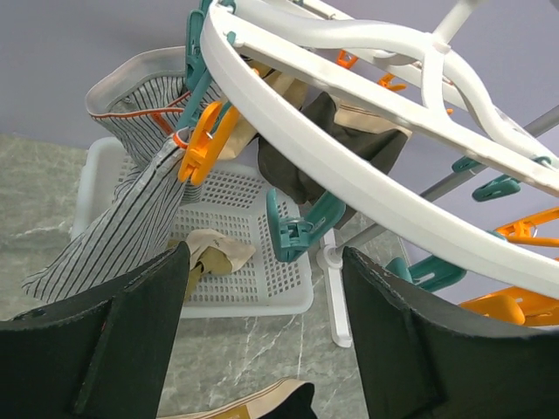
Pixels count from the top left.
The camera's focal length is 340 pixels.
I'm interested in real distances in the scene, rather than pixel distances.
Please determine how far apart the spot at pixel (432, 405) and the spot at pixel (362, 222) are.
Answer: 85.3 cm
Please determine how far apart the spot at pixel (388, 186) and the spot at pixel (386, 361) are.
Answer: 5.6 cm
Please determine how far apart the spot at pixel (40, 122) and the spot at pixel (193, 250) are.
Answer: 31.1 cm
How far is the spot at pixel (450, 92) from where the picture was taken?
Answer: 31.2 cm
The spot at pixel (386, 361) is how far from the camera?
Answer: 8.8 cm
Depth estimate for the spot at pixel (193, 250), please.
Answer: 54.8 cm
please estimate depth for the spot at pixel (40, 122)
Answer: 52.9 cm
